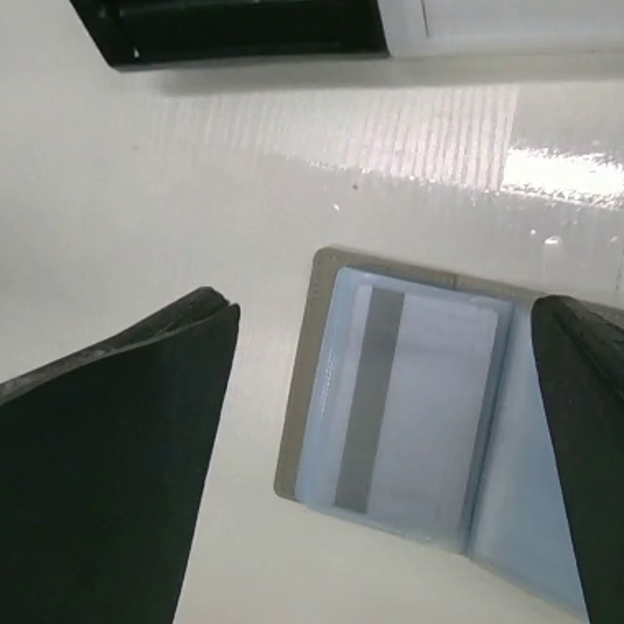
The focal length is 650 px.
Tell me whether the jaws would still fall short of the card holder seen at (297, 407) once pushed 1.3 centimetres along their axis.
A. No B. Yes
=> B
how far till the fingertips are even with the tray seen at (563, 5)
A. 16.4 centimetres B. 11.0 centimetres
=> B
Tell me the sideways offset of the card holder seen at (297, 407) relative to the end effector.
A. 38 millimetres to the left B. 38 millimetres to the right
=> A
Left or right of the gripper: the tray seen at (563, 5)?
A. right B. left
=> A
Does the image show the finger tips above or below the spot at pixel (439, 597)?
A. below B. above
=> B
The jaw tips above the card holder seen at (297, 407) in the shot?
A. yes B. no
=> A
